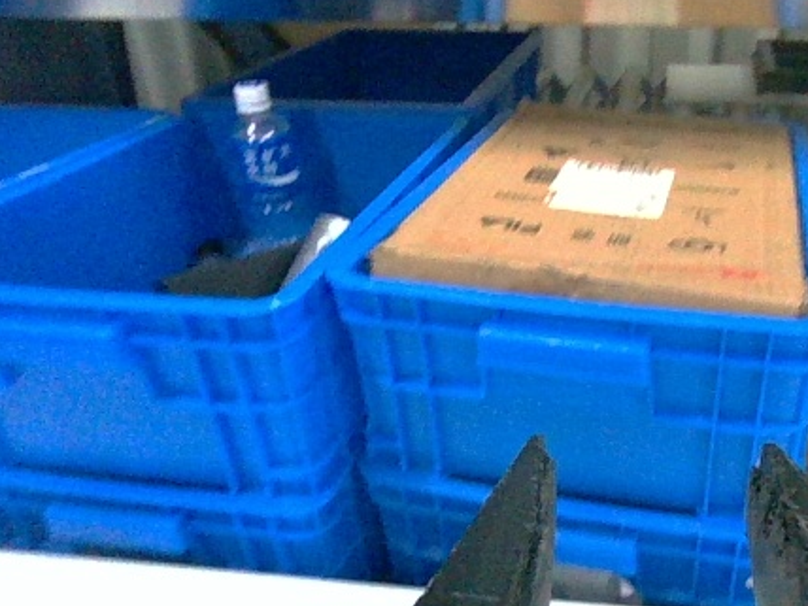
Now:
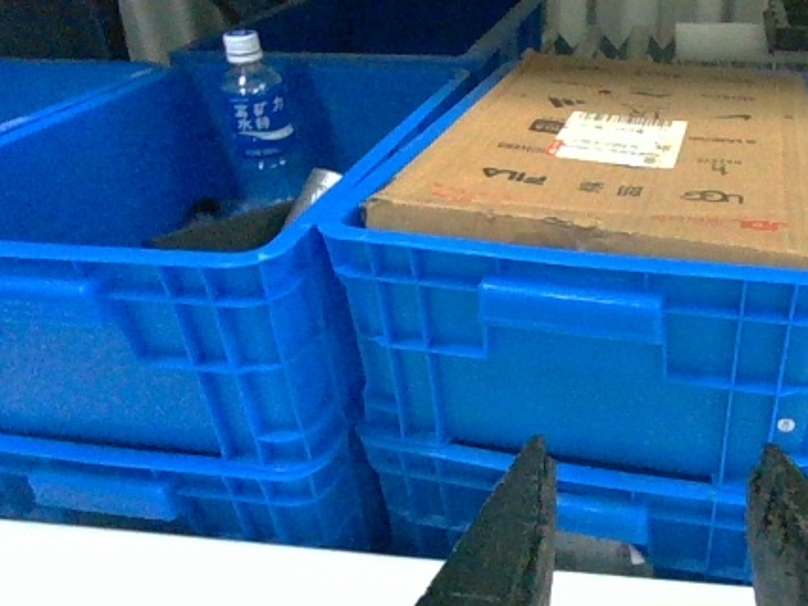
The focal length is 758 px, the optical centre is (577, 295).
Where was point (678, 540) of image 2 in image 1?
[665, 571]
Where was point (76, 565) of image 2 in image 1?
[89, 597]
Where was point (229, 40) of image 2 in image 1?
[240, 91]
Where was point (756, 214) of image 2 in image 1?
[736, 263]
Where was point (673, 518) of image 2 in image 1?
[660, 550]
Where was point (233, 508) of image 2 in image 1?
[240, 541]
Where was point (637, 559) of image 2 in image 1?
[627, 590]
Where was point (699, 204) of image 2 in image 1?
[684, 253]
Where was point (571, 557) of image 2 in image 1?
[564, 587]
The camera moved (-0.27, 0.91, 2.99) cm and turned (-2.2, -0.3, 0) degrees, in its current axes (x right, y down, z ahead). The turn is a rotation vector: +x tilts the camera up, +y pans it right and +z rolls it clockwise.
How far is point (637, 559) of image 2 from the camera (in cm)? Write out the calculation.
Same point in image 1: (627, 590)
Lens distortion: small
Without the rotation = (627, 590) rotated by (2.2, 0.3, 0) degrees = (630, 557)
Disparity in x = 630 − 637 = -7 px, too small to triangulate
Depth by eye ≈ 50.4 cm
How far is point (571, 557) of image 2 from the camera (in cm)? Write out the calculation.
Same point in image 1: (564, 587)
Lens distortion: small
Without the rotation = (564, 587) rotated by (2.2, 0.3, 0) degrees = (568, 554)
Disparity in x = 568 − 571 = -3 px, too small to triangulate
Depth by eye ≈ 53.0 cm
